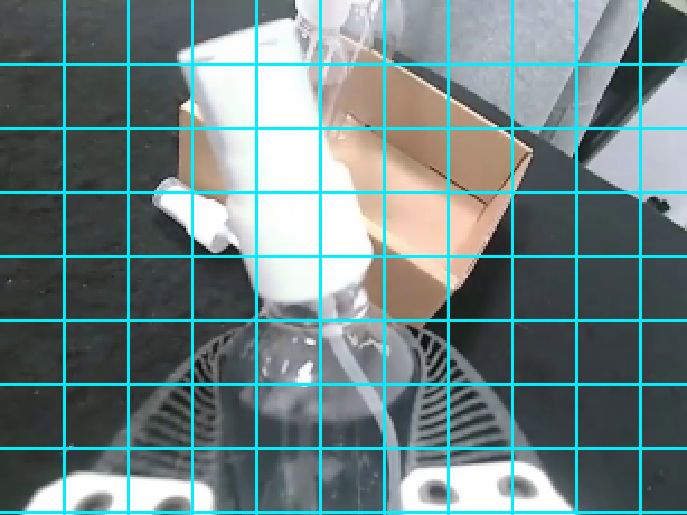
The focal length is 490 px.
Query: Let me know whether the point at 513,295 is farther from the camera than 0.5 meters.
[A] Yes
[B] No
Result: B
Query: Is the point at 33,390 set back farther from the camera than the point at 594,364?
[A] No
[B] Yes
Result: A
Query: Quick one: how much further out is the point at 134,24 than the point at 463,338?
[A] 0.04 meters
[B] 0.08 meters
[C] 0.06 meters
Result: B
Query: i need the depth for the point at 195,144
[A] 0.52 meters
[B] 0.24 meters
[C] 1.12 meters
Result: B
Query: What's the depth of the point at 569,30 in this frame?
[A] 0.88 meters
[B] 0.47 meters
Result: B
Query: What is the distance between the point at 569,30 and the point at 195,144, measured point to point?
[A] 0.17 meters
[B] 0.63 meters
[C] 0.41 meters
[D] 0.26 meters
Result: C
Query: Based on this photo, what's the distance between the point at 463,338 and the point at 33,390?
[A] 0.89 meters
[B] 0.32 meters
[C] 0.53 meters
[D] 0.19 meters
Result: D
